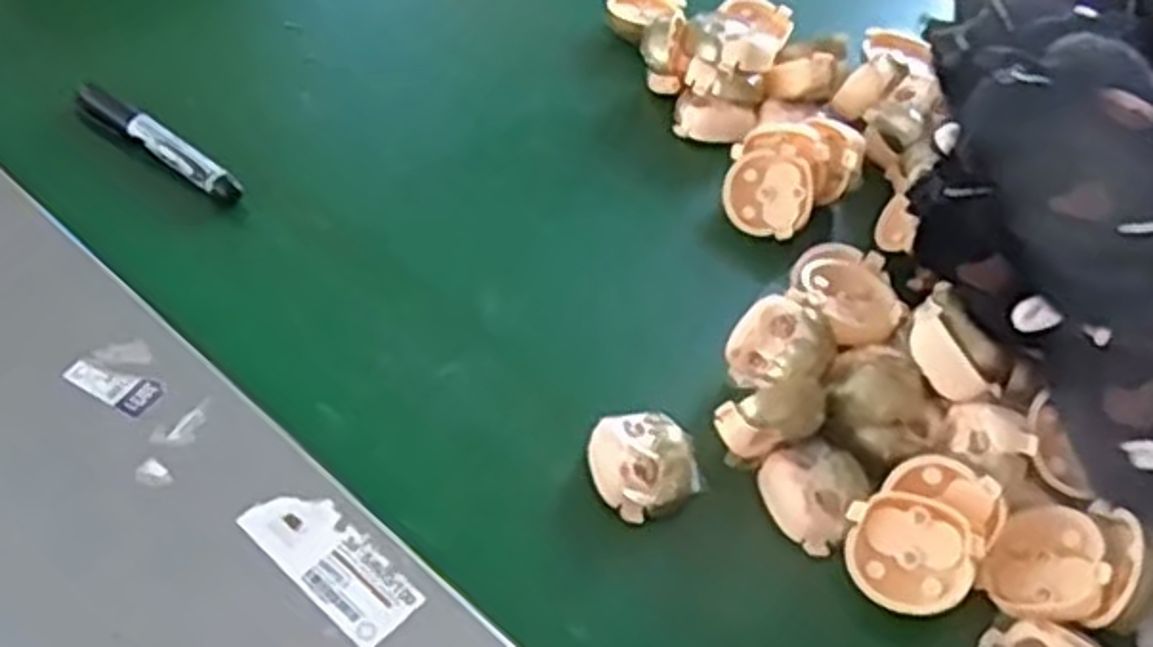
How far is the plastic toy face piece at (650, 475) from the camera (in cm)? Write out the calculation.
Opposite edges: (587, 466), (698, 466)
Real size parallel to the image plane ~ 4.9 cm
Size in the image = 698 - 587 = 111 px
Focal length ~ 1100 px
Depth = focal length * real size / size in the image = 1100 * 4.9 / 111 = 48.6 cm
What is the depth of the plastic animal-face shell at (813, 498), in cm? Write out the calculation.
Opposite edges: (757, 469), (843, 538)
Real size parallel to the image plane ~ 4.8 cm
Size in the image = sqrt((843 - 757)**2 + (538 - 469)**2) = 110 px
Depth = focal length * real size / size in the image = 1100 * 4.8 / 110 = 48.0 cm
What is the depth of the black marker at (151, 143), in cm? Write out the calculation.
Opposite edges: (78, 89), (241, 198)
Real size parallel to the image plane ~ 11.2 cm
Size in the image = sqrt((241 - 78)**2 + (198 - 89)**2) = 196 px
Depth = focal length * real size / size in the image = 1100 * 11.2 / 196 = 62.9 cm
